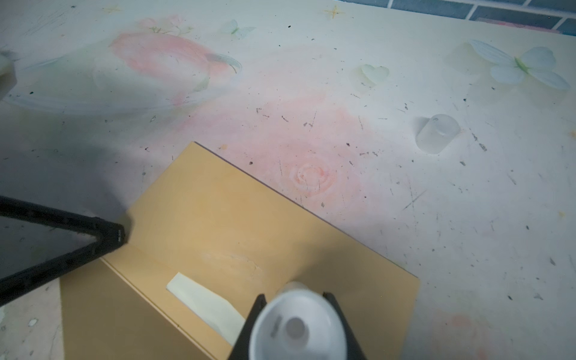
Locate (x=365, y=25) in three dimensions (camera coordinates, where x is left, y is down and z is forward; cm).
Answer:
(-10.4, -21.9, 29.2)

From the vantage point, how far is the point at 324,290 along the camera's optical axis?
0.14m

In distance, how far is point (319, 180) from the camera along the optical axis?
182mm

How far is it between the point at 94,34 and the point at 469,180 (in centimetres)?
47.5

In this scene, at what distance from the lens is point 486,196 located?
0.585 ft

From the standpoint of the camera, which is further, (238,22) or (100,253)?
(238,22)

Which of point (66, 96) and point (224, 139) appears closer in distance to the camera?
point (224, 139)

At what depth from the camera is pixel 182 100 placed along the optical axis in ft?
0.73

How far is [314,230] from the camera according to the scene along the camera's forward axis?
162mm

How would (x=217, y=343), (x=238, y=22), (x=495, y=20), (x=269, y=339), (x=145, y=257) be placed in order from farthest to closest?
(x=495, y=20)
(x=238, y=22)
(x=145, y=257)
(x=217, y=343)
(x=269, y=339)

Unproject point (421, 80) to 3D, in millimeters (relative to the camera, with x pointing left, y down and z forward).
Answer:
(-154, -121, 242)

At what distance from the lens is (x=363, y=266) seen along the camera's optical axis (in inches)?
5.96

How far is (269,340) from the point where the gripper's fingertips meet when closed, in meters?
0.02

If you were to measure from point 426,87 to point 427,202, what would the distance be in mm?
142

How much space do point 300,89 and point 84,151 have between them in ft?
0.73

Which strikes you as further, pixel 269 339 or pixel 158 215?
pixel 158 215

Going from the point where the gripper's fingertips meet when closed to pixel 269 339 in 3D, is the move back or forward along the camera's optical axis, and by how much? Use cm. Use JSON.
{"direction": "back", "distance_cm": 2.2}

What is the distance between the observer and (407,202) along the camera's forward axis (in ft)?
0.57

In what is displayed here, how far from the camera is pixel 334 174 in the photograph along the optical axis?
7.29 inches

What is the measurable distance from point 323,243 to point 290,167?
0.07 metres

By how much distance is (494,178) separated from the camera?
18.6 cm

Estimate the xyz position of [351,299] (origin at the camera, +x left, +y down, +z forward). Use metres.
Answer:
(-0.041, 0.072, 0.142)

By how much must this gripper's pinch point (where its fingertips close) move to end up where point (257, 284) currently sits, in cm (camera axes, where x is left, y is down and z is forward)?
(2.4, 1.3, 5.0)

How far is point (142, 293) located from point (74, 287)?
4.9cm

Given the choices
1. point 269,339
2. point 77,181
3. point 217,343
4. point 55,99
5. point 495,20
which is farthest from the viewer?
point 495,20

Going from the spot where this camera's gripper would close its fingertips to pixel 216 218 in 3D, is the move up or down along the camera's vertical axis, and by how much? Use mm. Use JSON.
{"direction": "up", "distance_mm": 28}
